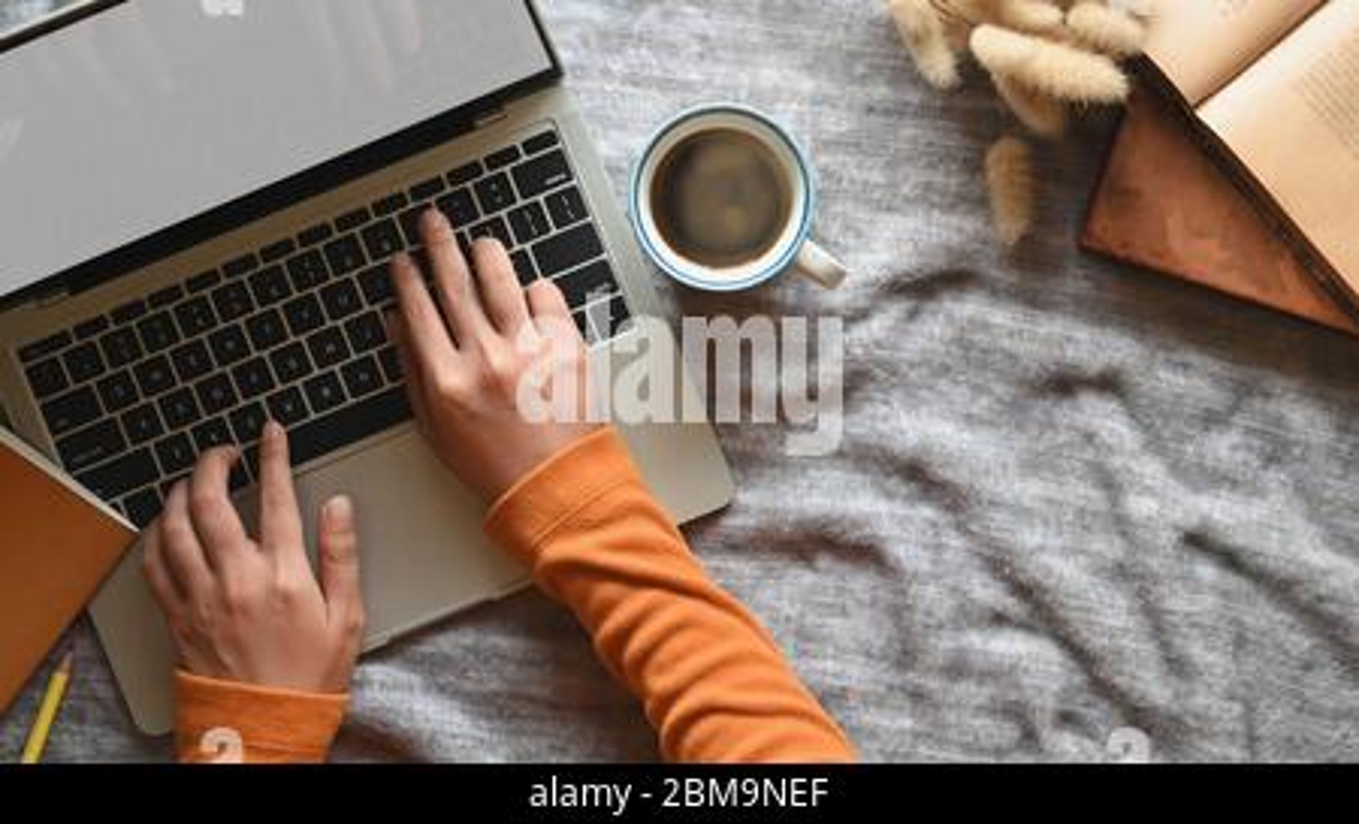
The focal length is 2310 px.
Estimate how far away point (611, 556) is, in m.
1.056
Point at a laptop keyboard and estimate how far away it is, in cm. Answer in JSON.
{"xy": [297, 330], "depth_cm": 107.3}
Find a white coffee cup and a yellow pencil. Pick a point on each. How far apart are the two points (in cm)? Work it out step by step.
White coffee cup: pixel (777, 239), depth ≈ 107.1 cm
Yellow pencil: pixel (46, 713), depth ≈ 109.7 cm
Gap across the image ≈ 41.3 cm
Depth gap = 109.7 − 107.1 = 2.6 cm
Straight-line distance = √(gap across the image² + depth gap²) = √(41.3² + 2.6²) = 41.4 cm
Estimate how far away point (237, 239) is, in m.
1.072
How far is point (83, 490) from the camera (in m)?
1.063
